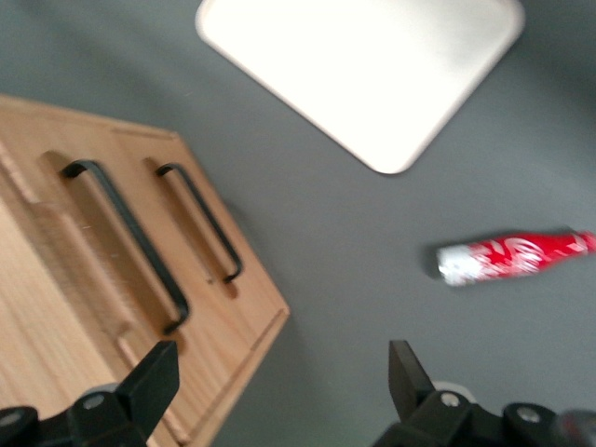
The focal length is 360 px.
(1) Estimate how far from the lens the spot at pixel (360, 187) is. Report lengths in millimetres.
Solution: about 531 millimetres
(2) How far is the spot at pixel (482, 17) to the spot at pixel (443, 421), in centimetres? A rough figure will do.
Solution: about 53 centimetres
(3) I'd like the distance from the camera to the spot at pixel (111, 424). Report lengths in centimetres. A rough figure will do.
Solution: about 8 centimetres
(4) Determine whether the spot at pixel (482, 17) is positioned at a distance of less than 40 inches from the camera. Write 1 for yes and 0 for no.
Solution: 1
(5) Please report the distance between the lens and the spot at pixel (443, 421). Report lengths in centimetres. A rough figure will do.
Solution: about 9 centimetres
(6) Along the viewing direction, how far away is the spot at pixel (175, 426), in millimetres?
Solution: about 270 millimetres
